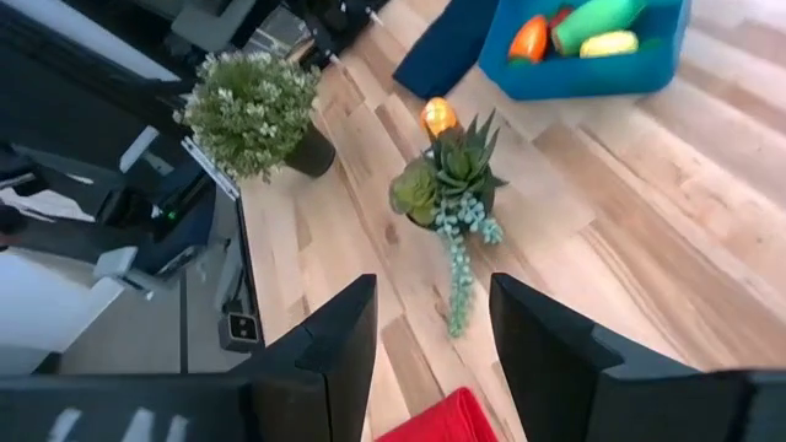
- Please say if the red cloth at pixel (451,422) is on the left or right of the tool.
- Right.
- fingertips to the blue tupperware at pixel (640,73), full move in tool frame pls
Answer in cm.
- Right 20.5 centimeters, up 5.6 centimeters, forward 28.6 centimeters.
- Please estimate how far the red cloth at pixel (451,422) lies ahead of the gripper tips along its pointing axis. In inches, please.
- 6.8 inches.
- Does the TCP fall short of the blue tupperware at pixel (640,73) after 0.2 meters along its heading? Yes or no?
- Yes.
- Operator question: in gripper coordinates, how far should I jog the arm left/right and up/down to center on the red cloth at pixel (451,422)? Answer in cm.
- Right 3.4 centimeters, down 23.8 centimeters.
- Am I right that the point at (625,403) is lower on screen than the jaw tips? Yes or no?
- Yes.
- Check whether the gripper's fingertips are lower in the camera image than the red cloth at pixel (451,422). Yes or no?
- No.
